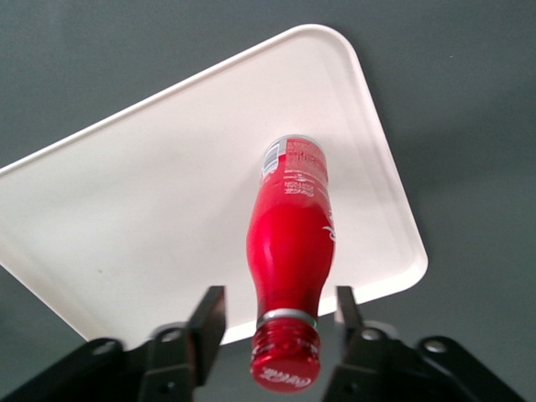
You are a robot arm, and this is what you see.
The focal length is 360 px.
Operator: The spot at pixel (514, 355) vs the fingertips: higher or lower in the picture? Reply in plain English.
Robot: In the picture, the spot at pixel (514, 355) appears lower than the fingertips.
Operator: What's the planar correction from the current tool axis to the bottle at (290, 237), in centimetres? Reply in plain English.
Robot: In the gripper's own frame, pointing the fingers straight at the bottle at (290, 237) calls for a shift of 1 cm right and 3 cm up.
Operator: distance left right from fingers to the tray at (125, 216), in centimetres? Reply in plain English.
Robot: Measured sideways from the fingers, the position of the tray at (125, 216) is 15 cm left.
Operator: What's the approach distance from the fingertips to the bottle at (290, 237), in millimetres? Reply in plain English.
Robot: The forward offset of the bottle at (290, 237) from the gripper's fingertips along the tool axis is 6 mm.
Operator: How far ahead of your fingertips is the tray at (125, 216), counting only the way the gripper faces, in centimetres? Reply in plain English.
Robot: The tray at (125, 216) lies ahead of the gripper tips, along the gripper axis, by 16 cm.
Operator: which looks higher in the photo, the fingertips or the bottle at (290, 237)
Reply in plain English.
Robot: The bottle at (290, 237) is higher in the photo.
